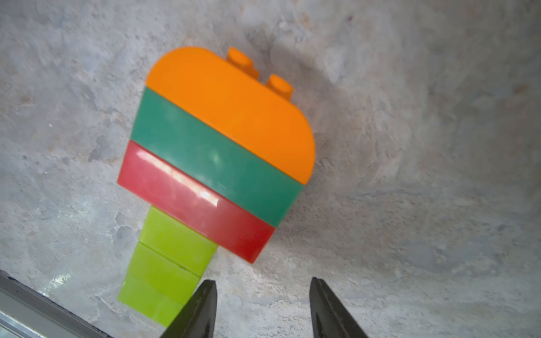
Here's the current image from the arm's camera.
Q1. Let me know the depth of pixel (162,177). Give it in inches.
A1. 2.9 in

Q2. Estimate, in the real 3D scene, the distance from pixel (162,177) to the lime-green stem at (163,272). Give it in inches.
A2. 2.0 in

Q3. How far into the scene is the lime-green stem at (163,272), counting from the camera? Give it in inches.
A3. 3.7 in

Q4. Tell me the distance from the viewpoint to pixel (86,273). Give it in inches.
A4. 5.4 in

